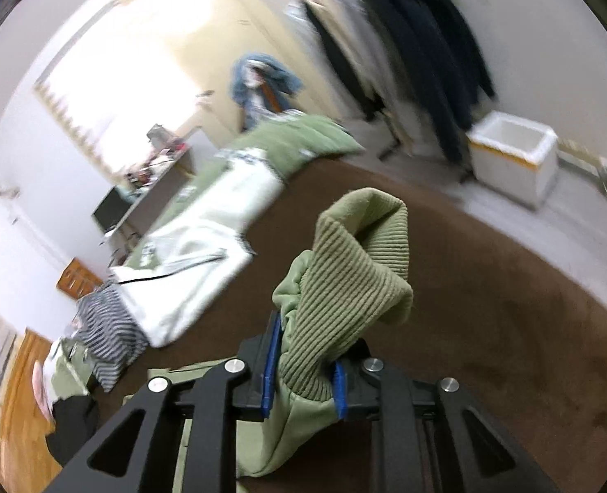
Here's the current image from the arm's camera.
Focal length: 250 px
Operator: Tell me the distance between the camera and the spot at <479, 200>.
Robot: 79.9 cm.
Operator: Tell me the distance between the camera and the spot at <370, 114>.
Robot: 98.8 cm.
Operator: Tell me the distance between the camera and the spot at <372, 161>.
Robot: 137.5 cm.
